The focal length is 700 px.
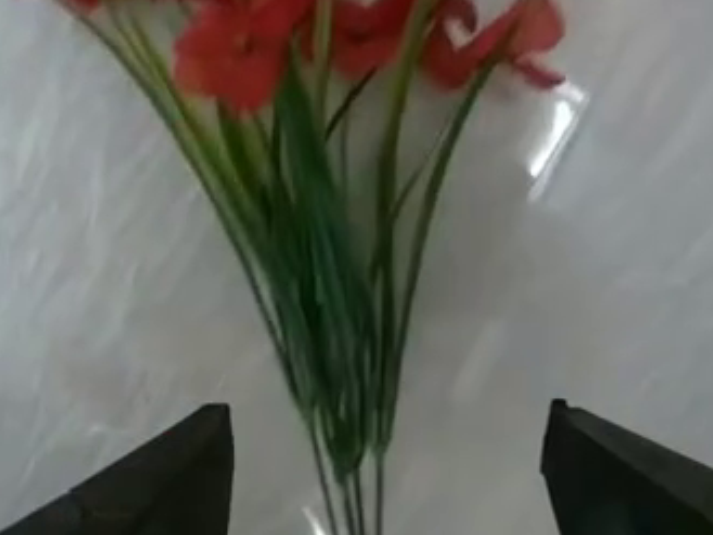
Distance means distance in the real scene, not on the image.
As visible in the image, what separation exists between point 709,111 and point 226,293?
154 millimetres

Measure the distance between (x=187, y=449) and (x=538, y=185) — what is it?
15.6 centimetres

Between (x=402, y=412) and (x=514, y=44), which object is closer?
(x=514, y=44)

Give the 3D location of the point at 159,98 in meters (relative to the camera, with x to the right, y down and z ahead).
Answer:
(-0.060, -0.051, 0.215)

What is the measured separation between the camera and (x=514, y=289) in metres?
0.219

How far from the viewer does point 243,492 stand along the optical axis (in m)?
0.233

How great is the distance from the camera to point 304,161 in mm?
202

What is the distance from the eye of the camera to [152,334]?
0.744 feet

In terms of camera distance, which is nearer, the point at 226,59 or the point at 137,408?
the point at 226,59

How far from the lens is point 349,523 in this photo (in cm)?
23.3

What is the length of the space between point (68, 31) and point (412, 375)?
0.151 m

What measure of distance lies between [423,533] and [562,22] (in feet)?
0.540

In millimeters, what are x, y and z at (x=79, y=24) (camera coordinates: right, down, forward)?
(-84, -73, 214)

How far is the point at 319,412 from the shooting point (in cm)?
21.9

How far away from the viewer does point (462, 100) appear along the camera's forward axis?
0.688 ft

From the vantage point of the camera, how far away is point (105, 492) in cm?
7.3

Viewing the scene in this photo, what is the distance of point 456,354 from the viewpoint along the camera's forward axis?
0.223 meters

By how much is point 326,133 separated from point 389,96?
0.021 meters

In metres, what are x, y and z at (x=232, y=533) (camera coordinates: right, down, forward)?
(-0.043, 0.092, 0.235)

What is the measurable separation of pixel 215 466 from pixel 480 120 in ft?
0.494

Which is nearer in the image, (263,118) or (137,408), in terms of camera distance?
(263,118)
